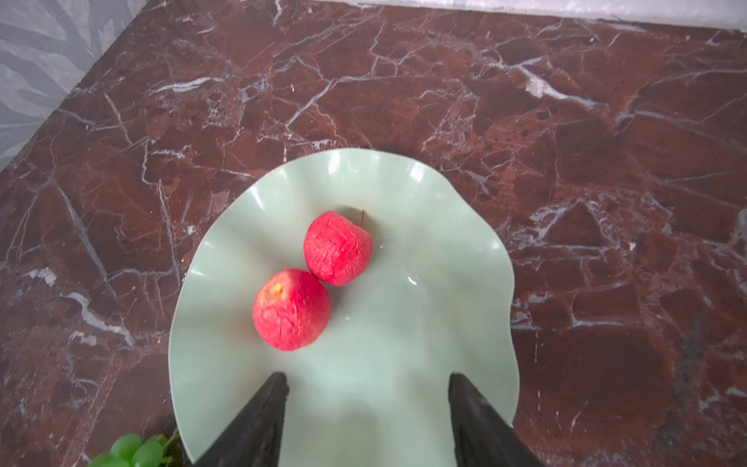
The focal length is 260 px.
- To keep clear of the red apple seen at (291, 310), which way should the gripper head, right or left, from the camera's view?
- Right.
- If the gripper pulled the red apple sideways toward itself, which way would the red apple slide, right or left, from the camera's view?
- Right.
